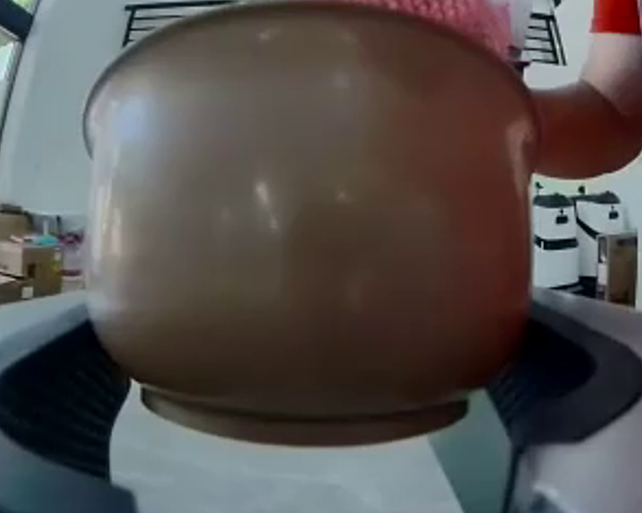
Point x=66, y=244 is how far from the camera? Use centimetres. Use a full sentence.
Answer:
The z-distance from the camera to point x=66, y=244 is 272.8 centimetres.
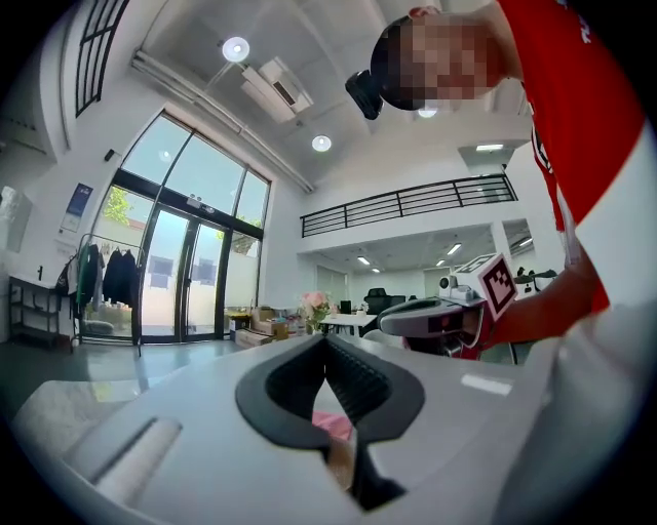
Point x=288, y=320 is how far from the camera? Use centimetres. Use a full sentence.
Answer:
The z-distance from the camera to point x=288, y=320 is 328.1 centimetres.
